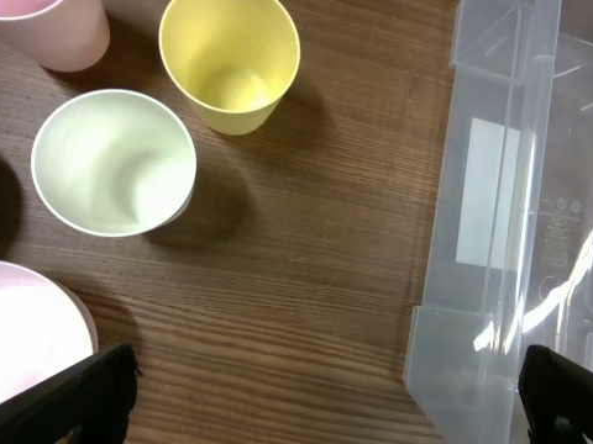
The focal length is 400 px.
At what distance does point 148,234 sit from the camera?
0.959ft

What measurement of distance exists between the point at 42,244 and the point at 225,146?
140 millimetres

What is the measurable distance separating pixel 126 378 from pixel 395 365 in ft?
0.84

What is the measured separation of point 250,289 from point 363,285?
0.09m

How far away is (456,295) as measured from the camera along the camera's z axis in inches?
12.58

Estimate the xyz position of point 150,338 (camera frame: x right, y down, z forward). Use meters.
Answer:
(-0.101, 0.081, 0.288)

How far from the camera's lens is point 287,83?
0.25 meters

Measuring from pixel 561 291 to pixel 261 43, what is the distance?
320 millimetres

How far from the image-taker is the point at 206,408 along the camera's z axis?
0.949 ft

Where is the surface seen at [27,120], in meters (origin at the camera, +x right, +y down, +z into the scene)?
(-0.183, -0.070, 0.288)

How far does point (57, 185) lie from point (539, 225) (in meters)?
0.36

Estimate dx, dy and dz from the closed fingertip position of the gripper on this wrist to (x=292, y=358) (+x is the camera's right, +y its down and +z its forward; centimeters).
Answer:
(-1.0, 6.8, 20.5)

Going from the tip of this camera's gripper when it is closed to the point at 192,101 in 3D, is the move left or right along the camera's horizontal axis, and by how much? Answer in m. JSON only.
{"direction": "left", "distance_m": 0.064}

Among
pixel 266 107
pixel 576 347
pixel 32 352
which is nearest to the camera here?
pixel 266 107

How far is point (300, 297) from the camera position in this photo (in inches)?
11.94

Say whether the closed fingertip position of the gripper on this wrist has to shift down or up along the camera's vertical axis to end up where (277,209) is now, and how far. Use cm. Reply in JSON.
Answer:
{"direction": "up", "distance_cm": 4.4}

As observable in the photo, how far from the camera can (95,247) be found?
0.943 ft

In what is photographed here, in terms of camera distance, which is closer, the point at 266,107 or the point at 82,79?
the point at 266,107

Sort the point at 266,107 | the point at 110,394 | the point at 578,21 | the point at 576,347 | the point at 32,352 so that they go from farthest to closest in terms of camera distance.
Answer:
1. the point at 578,21
2. the point at 576,347
3. the point at 32,352
4. the point at 266,107
5. the point at 110,394

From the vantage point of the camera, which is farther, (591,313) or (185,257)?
(591,313)

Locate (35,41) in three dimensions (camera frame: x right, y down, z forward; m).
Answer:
(-0.146, -0.101, 0.236)

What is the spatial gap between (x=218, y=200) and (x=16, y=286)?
0.14m

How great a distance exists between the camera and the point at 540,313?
328 millimetres

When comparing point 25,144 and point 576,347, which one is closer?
point 25,144

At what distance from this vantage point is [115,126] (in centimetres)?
24.8

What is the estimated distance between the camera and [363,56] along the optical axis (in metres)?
0.32

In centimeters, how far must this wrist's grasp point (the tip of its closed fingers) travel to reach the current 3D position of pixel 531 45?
20.3
